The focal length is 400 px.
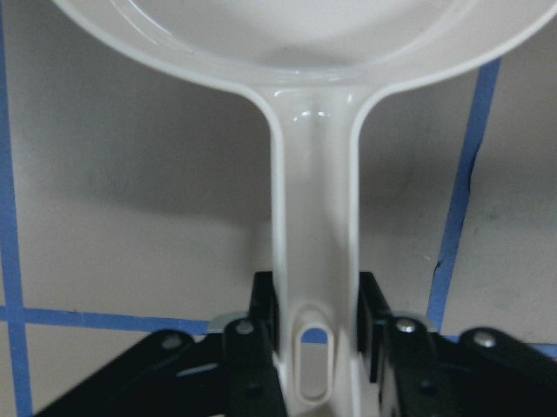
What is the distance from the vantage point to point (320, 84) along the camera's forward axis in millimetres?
155

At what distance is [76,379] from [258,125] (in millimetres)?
181

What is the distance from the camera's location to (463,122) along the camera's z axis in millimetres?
211

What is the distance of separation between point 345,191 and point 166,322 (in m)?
0.140

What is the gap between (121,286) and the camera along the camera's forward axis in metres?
0.223

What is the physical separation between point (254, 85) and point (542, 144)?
16.3 cm

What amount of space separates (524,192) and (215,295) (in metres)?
0.180

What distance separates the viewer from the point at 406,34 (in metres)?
0.174

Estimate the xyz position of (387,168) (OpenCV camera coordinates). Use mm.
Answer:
(56, -21, 214)

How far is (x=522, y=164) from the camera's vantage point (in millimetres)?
216

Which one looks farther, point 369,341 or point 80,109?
point 80,109

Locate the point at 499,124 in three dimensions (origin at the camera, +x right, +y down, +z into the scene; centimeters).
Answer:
(11.4, -4.4, 21.2)

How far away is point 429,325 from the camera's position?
0.109 metres

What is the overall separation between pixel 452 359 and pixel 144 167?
6.64 inches

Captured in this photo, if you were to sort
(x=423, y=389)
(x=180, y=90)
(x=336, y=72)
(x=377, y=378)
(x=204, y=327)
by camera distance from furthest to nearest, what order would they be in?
1. (x=204, y=327)
2. (x=180, y=90)
3. (x=336, y=72)
4. (x=377, y=378)
5. (x=423, y=389)

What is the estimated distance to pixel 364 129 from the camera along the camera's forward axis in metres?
0.210

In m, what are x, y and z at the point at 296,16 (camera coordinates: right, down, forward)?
(0.006, -0.084, 0.175)

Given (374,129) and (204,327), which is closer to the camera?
(374,129)

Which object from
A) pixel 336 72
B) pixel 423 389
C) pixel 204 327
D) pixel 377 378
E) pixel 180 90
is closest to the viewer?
pixel 423 389

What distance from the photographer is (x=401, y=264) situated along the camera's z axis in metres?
0.226

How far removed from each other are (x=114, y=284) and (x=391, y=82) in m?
0.177

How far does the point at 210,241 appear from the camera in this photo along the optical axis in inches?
8.64
